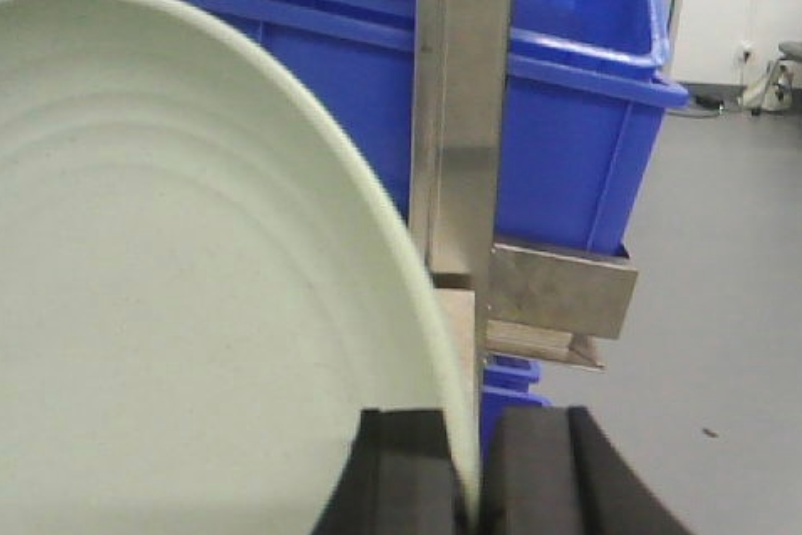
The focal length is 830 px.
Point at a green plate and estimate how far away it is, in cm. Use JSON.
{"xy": [158, 321], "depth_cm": 16.4}
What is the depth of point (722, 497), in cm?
148.9
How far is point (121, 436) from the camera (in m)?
0.17
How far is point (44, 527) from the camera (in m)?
0.17
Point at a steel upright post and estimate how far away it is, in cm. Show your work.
Pixel: (467, 67)
Endpoints: (413, 137), (498, 141)
Apparent size = sqrt((498 - 413)^2 + (141 - 137)^2) = 85 px
Physical size ≈ 6.1 cm
Distance from the camera = focal length * physical size / apparent size = 830 * 6.1 / 85 = 59.6 cm
